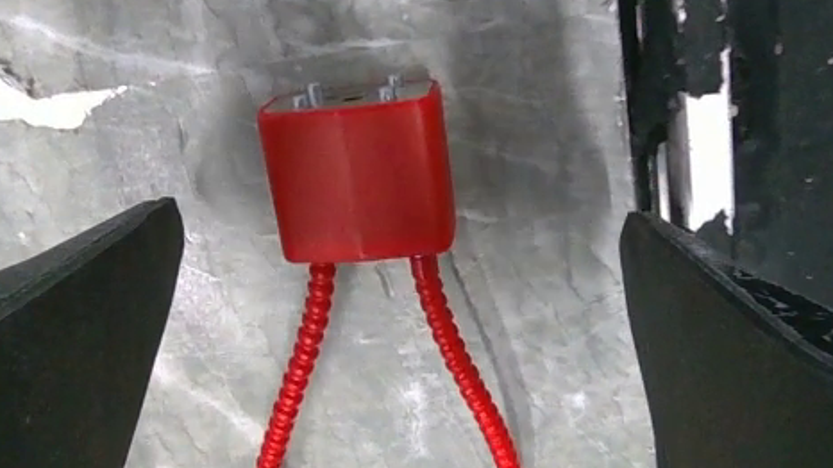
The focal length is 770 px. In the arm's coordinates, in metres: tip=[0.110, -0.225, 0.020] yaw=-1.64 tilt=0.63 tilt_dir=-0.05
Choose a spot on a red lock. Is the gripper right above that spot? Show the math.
Red lock: at (353, 140)
Going straight down, the gripper lands at: (401, 225)
Offset right in the image ≈ -0.008 m
Offset up in the image ≈ 0.018 m
Image right, in the arm's axes = (cos(yaw), sin(yaw)) = (cos(-1.64), sin(-1.64)) = (-0.069, -0.998)
Image up, in the arm's axes = (-sin(yaw), cos(yaw)) = (0.998, -0.069)
Move = offset right × image right + offset up × image up = -0.008 × (-0.069, -0.998) + 0.018 × (0.998, -0.069) = (0.019, 0.007) m
Goal = tip + move = (0.110, -0.225) + (0.019, 0.007) = (0.129, -0.218) m
Length of the move = √(0.019² + 0.007²) = 0.02025 m
Lined up (within 0.02 m)? 0.02025 ≥ 0.02, so no
